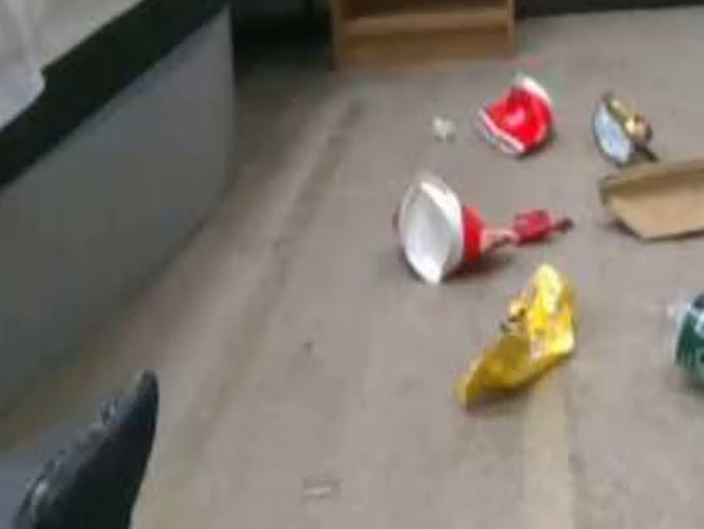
what depth is the surface at <153, 275> at
Answer in a sentence.

The surface at <153, 275> is at a depth of 1.09m.

2.1m — is the surface at <587, 99> closer than that to the camera? (yes/no)

Yes

Checking: how far is the surface at <199, 51> from my camera right now? Answer in a sentence.

The surface at <199, 51> sits 1.28m from the camera.

What's the distance between the surface at <385, 336> and the surface at <587, 99>? Answer in a sentence.

As the crow flies, the surface at <385, 336> to the surface at <587, 99> is 0.74m.

Which is the more distant of the surface at <385, 336> and the surface at <441, 26>? Answer in a sentence.

When the surface at <385, 336> and the surface at <441, 26> are compared by camera distance, the farther is the surface at <441, 26>.

I'd like the distance from the camera to the surface at <628, 146>. Answer in a sentence.

The photo places the surface at <628, 146> at a depth of 1.21m.

